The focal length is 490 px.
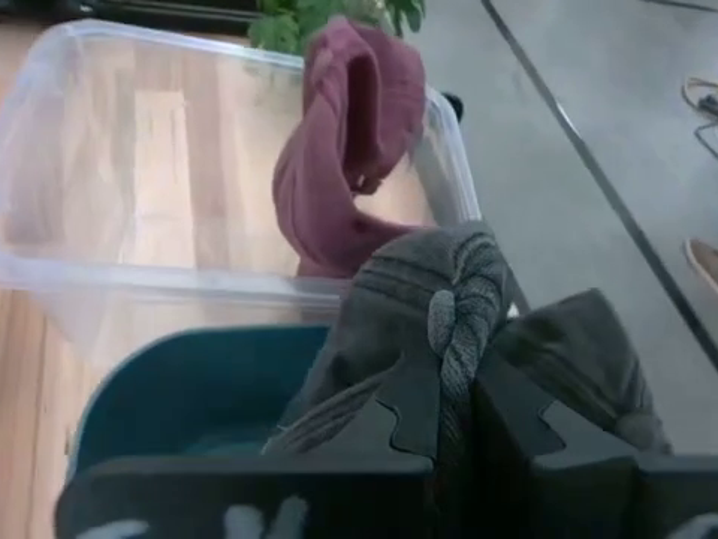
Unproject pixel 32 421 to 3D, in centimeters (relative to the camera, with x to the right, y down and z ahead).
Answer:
(-20.1, 9.4, 31.4)

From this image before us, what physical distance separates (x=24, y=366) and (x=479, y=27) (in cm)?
269.7

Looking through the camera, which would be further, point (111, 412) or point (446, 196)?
point (446, 196)

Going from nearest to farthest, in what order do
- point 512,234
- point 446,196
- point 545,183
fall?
1. point 446,196
2. point 512,234
3. point 545,183

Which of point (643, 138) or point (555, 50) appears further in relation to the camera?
point (555, 50)

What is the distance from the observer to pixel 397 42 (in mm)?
299

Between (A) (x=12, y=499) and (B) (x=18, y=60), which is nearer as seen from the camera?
(A) (x=12, y=499)

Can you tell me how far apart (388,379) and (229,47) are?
12.00 inches

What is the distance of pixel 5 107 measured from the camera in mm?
262

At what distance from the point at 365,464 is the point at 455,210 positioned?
0.282m

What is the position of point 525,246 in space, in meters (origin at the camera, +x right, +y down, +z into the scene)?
(0.602, -0.083, 1.703)

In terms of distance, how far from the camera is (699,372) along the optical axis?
154.5 centimetres

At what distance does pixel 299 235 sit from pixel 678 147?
2680mm

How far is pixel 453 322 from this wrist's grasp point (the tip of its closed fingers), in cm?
1.3

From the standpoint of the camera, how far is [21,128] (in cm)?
25.9

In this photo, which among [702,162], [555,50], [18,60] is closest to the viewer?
[18,60]

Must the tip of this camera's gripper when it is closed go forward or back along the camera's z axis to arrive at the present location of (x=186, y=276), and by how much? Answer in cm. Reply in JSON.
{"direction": "forward", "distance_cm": 11.8}

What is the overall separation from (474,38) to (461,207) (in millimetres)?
2479

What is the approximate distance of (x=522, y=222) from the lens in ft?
5.799

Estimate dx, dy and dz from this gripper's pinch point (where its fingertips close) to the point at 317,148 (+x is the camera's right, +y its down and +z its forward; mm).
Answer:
(-38, -72, 108)

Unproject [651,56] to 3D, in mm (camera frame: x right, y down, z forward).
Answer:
(1760, -1285, 2761)

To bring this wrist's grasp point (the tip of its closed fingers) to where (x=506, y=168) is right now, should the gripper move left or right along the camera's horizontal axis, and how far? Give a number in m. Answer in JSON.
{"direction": "right", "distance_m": 0.578}

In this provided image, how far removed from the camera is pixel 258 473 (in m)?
0.035

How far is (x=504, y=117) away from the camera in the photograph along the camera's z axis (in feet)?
6.934

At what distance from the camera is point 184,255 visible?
40.3 cm

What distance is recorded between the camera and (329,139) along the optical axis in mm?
217

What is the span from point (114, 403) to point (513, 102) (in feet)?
7.521
